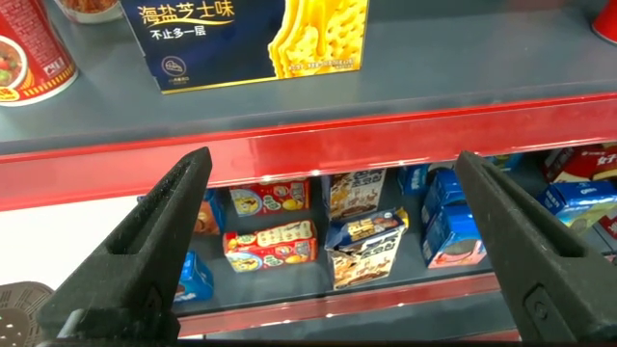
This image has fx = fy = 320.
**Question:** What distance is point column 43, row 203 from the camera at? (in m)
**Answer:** About 0.226 m.

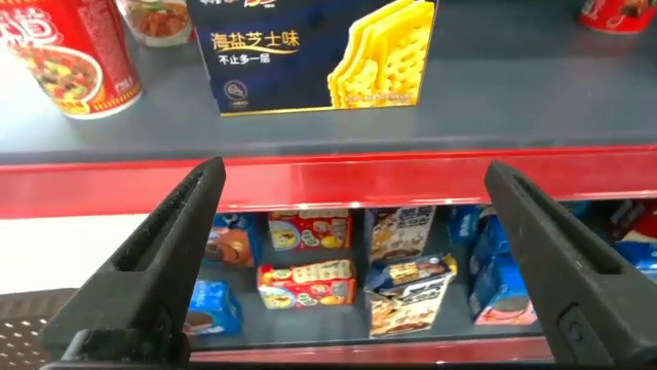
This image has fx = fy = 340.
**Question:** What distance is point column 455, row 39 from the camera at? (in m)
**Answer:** About 0.360 m.

